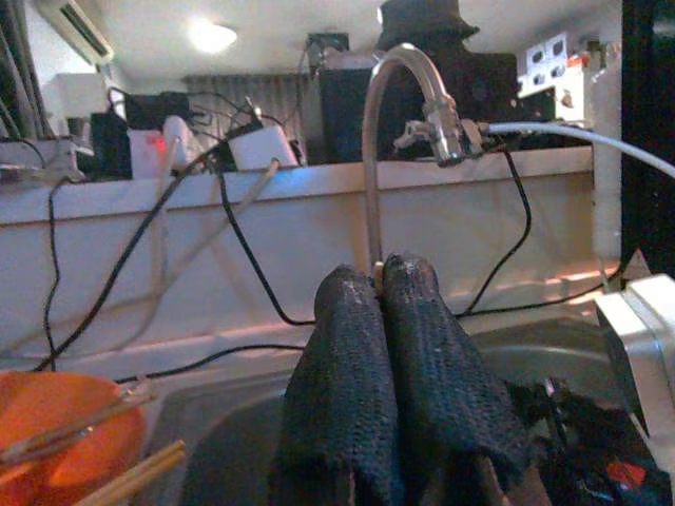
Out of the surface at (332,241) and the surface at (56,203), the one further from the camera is the surface at (332,241).
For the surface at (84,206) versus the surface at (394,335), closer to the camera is the surface at (394,335).
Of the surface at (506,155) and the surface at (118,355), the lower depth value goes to the surface at (118,355).
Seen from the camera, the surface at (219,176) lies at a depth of 0.480m.
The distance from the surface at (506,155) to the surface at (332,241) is 0.261m.
